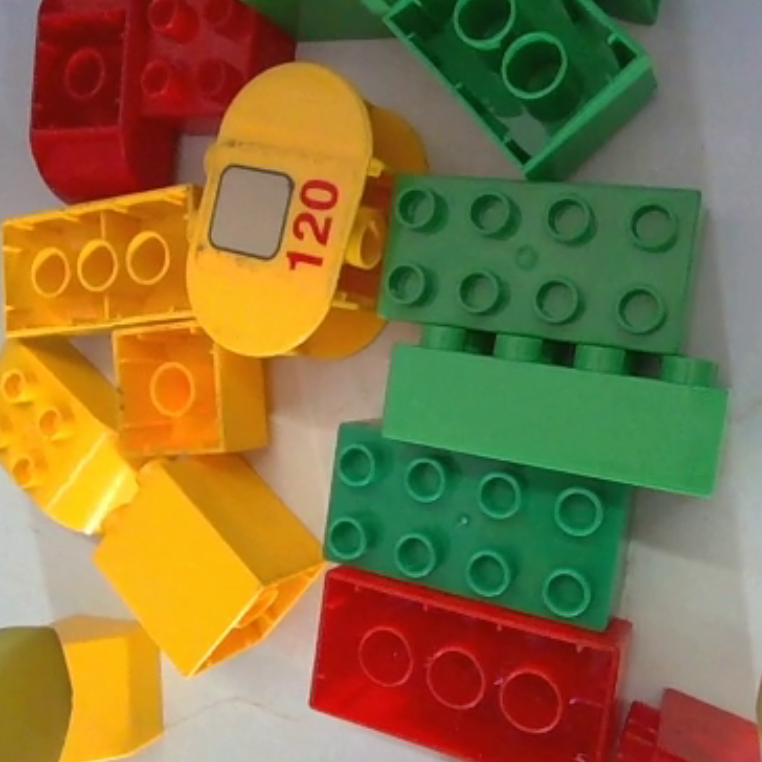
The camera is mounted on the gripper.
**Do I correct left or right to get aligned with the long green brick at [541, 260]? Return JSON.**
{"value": "right"}

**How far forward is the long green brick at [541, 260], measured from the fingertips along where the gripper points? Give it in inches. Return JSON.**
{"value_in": 3.5}

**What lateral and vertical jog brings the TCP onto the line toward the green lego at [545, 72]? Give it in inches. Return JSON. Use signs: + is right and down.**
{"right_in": 1.0, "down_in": -2.1}

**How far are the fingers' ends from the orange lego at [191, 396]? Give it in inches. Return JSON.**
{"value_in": 4.7}

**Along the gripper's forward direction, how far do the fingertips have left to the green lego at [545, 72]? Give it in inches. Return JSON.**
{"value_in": 4.3}

